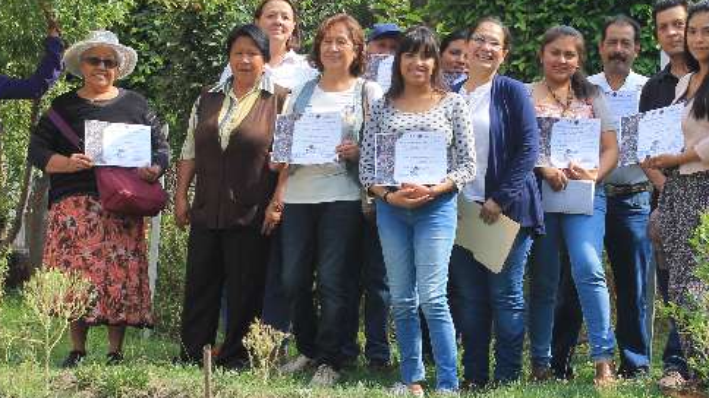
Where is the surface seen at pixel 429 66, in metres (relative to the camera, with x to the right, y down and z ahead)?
(0.37, -0.66, 6.39)

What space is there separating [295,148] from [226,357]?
4.27 feet

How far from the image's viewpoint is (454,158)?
20.9ft

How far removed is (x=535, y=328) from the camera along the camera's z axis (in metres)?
6.82

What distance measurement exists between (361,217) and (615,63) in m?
1.63

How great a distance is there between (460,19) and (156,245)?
2.84 meters

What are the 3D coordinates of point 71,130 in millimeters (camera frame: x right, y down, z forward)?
(-1615, -389, 7401)

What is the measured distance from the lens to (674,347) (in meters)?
6.31

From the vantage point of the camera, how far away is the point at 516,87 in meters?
6.49

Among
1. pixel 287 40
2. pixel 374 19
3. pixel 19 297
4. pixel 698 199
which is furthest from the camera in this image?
pixel 374 19

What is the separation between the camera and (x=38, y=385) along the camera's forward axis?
578cm

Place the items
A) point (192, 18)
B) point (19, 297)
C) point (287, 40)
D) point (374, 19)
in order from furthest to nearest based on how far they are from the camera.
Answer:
point (374, 19)
point (19, 297)
point (192, 18)
point (287, 40)

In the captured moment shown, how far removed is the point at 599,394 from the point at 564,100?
63.5 inches

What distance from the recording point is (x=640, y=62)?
328 inches

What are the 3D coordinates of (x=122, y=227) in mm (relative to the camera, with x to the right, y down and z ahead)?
(-1322, 162, 7407)

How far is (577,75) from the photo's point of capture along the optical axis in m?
6.77

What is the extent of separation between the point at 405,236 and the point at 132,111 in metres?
1.97

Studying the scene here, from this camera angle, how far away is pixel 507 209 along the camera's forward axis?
251 inches

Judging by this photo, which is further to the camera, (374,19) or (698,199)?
(374,19)

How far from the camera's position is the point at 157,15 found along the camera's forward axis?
1056cm

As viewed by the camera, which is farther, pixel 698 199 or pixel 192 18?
pixel 192 18

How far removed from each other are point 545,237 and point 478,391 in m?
0.89
